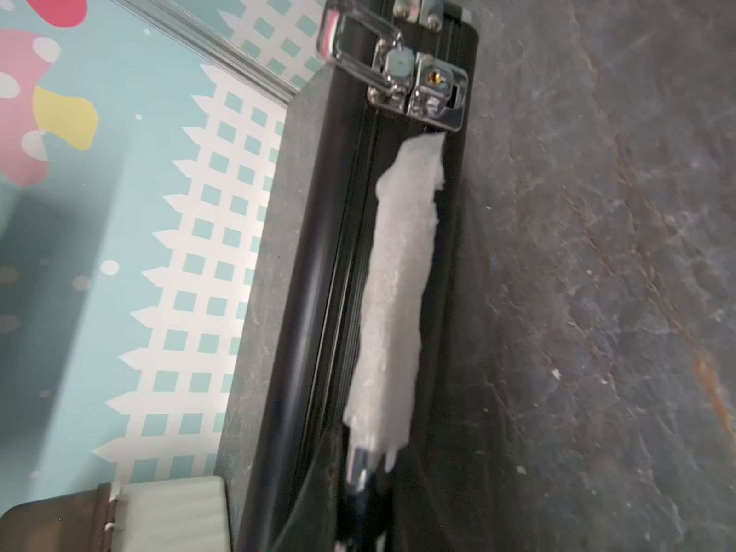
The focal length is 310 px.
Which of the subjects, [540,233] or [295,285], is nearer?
[295,285]

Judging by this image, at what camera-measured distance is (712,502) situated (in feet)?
0.400

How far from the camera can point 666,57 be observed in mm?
161

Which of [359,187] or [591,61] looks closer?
[359,187]

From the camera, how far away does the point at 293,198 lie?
0.488 metres

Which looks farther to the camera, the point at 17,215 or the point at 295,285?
the point at 17,215

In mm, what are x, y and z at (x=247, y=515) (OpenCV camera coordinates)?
(-42, 77, 108)

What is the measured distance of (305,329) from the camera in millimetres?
112

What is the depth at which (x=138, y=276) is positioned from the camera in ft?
1.582

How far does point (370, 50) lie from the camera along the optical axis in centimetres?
11.7

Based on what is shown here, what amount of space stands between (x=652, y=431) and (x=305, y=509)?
0.158m

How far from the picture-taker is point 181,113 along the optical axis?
53.1cm

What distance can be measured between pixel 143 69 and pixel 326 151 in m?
0.582

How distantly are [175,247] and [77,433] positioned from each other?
27.4cm

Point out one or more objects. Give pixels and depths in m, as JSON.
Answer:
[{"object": "chrome latch", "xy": [417, 81], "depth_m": 0.116}, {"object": "handle", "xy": [359, 67], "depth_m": 0.111}]

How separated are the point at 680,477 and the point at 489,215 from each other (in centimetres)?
15.5

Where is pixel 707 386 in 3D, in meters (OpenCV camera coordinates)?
(0.140, 0.043, 0.129)

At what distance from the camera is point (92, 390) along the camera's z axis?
0.442 m
